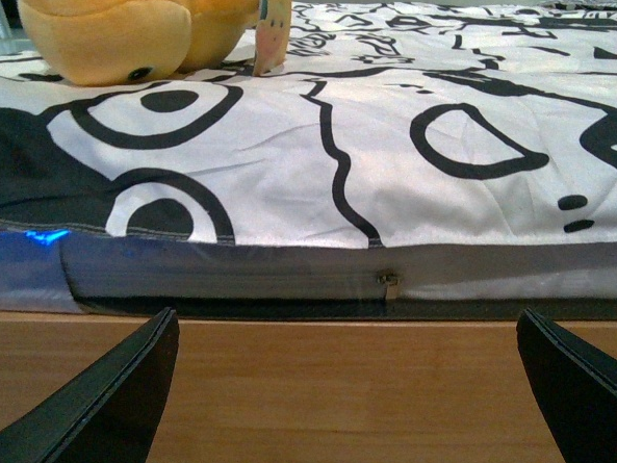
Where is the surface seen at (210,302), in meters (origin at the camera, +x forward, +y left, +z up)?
(0.220, 0.052, -0.037)

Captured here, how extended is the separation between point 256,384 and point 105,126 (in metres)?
0.17

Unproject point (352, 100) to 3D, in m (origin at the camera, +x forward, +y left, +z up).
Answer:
(0.249, -0.026, 0.079)

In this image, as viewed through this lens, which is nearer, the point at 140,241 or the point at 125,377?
the point at 125,377

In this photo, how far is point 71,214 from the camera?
0.20 meters

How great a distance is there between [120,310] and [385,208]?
0.494 ft

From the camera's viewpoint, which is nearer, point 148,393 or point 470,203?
point 148,393

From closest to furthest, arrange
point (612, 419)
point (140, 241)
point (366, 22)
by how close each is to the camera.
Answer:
point (612, 419) < point (140, 241) < point (366, 22)

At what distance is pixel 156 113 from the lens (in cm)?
23.0

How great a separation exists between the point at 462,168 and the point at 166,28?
0.20 metres

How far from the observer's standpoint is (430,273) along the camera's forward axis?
0.692ft

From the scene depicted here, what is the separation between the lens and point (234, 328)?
0.22 m

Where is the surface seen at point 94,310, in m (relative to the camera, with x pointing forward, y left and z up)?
(0.223, 0.116, -0.043)

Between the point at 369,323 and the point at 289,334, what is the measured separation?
4.3cm

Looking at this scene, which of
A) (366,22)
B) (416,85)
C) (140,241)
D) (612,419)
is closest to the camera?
(612,419)

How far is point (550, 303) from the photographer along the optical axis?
22.2cm

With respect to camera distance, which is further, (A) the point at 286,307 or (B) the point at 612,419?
(A) the point at 286,307

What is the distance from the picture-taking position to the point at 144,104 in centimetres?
23.6

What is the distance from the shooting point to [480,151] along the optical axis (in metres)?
0.21

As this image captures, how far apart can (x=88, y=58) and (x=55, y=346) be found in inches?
6.48

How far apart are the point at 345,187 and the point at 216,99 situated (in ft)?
0.32

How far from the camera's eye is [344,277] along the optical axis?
212 millimetres

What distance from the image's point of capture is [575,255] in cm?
20.4
